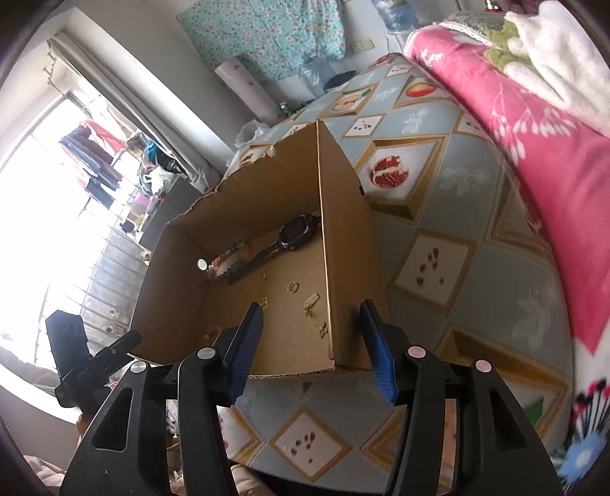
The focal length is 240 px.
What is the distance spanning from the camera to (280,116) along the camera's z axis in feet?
5.682

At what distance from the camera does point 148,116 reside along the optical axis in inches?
48.80

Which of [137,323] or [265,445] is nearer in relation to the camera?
[265,445]

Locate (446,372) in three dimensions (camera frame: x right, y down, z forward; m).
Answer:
(0.049, 0.044, 0.067)

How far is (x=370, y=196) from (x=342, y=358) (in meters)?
0.230

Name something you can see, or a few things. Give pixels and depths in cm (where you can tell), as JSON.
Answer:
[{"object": "colourful bead bracelet", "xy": [229, 260]}, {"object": "pink blanket", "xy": [534, 134]}, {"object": "watch", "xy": [296, 231], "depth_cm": 29.7}, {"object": "gold ring", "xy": [292, 287]}, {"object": "box", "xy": [347, 267], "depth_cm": 14.1}]

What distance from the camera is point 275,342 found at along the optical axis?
24.7 centimetres

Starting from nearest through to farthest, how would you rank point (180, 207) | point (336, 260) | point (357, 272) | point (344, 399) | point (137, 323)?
point (336, 260)
point (357, 272)
point (344, 399)
point (137, 323)
point (180, 207)

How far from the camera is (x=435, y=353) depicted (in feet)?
0.546

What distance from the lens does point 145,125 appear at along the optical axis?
1257 millimetres

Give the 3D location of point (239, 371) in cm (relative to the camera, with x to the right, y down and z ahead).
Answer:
(-2.7, 4.5, 7.7)

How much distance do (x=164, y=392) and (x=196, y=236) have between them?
0.331 metres

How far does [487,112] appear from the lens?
22.8 cm

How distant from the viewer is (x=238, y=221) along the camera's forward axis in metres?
0.327

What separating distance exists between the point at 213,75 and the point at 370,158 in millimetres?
2026

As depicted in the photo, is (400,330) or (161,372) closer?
(161,372)

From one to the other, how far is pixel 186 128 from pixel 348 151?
1689 mm

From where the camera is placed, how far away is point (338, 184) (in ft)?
0.610
